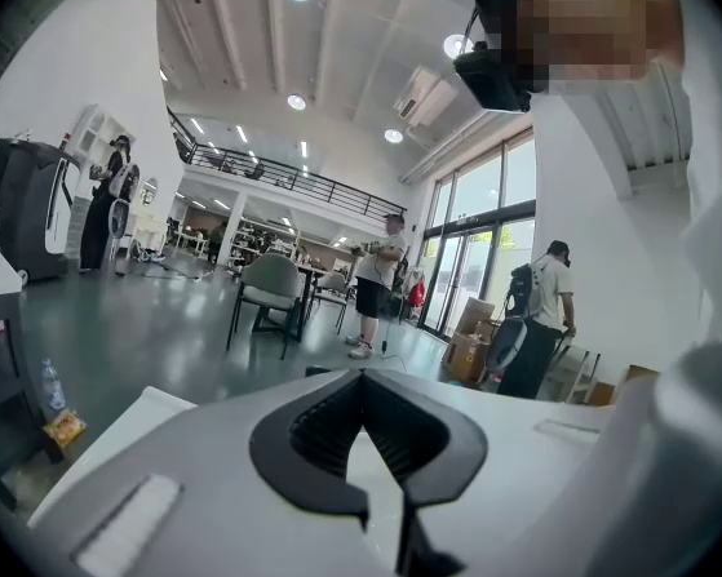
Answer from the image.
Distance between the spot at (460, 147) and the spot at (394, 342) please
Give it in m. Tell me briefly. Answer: Looks like 5.20 m.
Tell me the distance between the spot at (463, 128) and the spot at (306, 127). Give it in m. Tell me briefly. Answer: They're about 5.41 m apart.
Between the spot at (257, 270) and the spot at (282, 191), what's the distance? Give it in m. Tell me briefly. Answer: Close to 5.61 m.
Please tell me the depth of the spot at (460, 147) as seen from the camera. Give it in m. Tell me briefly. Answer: The camera is 4.12 m from the spot at (460, 147).
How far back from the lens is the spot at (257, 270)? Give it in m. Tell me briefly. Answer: 1.25 m from the camera.
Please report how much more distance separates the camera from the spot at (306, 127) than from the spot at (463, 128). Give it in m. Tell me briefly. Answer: By about 2.20 m.
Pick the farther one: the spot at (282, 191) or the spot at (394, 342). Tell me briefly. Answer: It's the spot at (282, 191).
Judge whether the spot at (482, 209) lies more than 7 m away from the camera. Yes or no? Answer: No.
